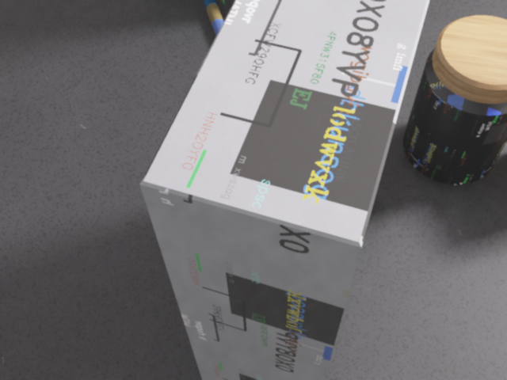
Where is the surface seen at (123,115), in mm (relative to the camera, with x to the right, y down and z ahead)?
(-93, -54, 446)

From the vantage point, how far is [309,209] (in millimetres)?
152

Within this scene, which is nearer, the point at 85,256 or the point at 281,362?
the point at 281,362

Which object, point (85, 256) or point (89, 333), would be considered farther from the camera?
point (85, 256)

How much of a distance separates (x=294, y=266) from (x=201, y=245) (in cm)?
2.8

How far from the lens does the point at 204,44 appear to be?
482 millimetres

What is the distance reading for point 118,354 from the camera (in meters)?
0.353

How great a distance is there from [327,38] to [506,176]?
0.896 ft

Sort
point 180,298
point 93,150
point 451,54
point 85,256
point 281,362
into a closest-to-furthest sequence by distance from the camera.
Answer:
point 180,298 < point 281,362 < point 451,54 < point 85,256 < point 93,150

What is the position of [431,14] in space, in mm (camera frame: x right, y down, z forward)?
(142, -140, 495)

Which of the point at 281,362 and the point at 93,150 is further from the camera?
the point at 93,150

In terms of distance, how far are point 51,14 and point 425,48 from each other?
0.298 metres

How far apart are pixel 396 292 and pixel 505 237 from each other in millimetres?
80

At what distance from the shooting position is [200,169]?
16.0 centimetres

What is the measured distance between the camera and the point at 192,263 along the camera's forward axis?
0.190 metres

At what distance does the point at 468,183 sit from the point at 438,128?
0.056 metres

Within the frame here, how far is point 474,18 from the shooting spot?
13.98 inches

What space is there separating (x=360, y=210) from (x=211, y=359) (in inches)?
5.77

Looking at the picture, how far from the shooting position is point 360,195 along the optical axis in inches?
6.08

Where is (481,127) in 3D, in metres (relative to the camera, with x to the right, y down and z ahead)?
(0.129, -0.035, 0.352)

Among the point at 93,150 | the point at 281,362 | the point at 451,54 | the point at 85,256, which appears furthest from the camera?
the point at 93,150

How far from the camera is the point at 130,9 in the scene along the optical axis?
50.6cm

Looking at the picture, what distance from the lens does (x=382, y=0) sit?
0.630 feet
